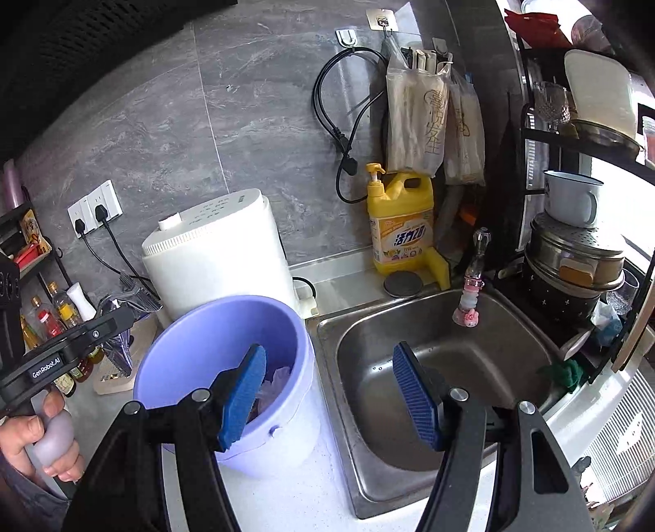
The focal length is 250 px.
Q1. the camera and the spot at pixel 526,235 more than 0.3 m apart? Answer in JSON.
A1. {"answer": true}

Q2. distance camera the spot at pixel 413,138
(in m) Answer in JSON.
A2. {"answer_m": 0.389}

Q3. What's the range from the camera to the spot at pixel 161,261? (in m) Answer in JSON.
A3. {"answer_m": 0.258}

